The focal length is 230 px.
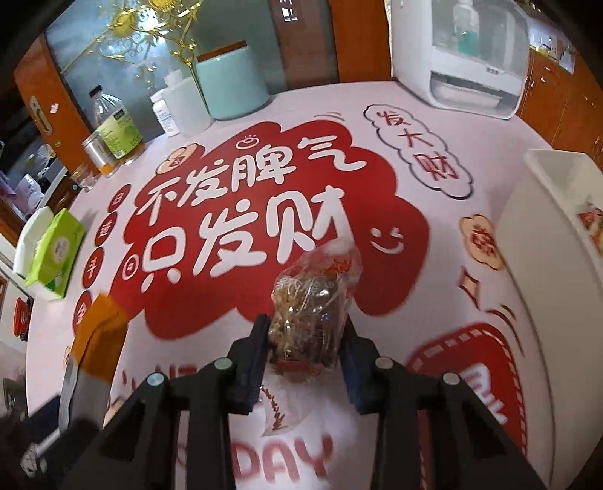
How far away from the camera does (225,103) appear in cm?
30.4

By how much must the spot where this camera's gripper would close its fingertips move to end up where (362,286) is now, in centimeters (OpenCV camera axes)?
(4.0, -1.8, 2.4)

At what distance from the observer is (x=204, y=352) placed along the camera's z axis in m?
0.145

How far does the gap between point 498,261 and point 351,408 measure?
0.163 metres

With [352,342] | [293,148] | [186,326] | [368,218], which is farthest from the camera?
[293,148]

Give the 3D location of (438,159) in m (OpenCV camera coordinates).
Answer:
(0.155, -0.113, 0.210)

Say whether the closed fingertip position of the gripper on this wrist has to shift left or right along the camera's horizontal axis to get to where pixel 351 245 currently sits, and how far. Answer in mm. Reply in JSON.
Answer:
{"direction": "right", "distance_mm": 36}

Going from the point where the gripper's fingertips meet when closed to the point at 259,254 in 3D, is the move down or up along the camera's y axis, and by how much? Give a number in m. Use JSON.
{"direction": "up", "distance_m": 0.040}

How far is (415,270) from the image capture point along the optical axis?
0.502ft

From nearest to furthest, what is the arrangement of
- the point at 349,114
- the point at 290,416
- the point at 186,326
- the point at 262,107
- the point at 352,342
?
the point at 352,342 < the point at 290,416 < the point at 186,326 < the point at 349,114 < the point at 262,107

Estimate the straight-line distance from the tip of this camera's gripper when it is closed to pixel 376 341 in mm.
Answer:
48

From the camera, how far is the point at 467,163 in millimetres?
202

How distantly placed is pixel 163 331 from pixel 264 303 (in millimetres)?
91

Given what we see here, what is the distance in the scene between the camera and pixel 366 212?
0.607 feet

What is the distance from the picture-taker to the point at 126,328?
0.535ft

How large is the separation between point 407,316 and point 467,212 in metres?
0.121

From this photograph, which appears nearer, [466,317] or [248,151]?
[466,317]

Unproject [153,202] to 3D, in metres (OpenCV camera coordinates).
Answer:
(-0.193, -0.073, 0.249)

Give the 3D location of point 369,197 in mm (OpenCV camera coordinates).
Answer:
(59, -55, 193)

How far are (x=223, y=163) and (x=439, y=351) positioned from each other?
0.295m

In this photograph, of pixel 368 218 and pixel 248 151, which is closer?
pixel 368 218

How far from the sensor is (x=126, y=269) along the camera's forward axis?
0.199m

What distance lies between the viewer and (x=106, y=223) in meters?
0.257

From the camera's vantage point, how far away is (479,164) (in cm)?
20.0

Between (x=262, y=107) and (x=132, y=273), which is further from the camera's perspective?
(x=262, y=107)

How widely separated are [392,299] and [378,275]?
0.066 ft

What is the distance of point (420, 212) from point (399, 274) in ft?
0.213
